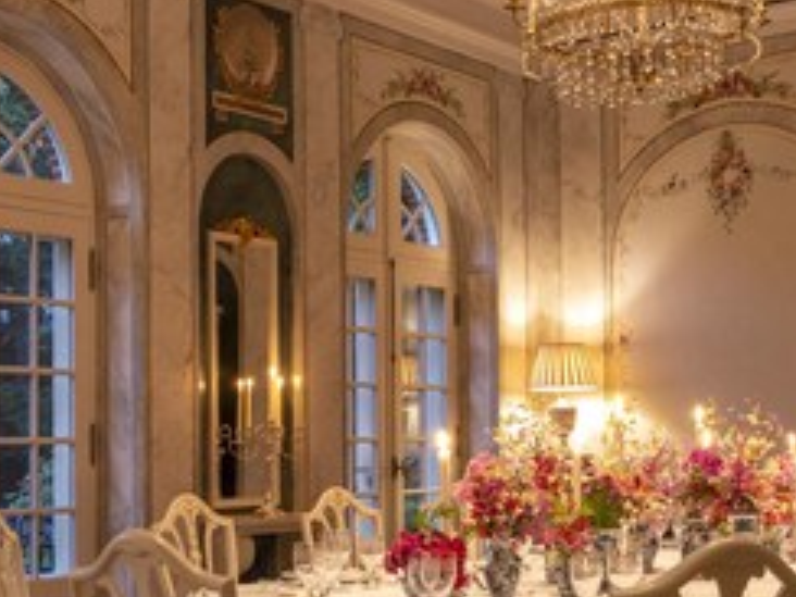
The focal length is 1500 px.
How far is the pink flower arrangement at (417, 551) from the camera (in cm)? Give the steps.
Opposite edges: (386, 549), (466, 568)
Actual span ≈ 19.4 cm
Span in pixels = √((466 − 386)² + (568 − 549)²) = 82 px
Distance from the camera = focal length × actual span / span in pixels = 1500 × 19.4 / 82 = 354.9 cm
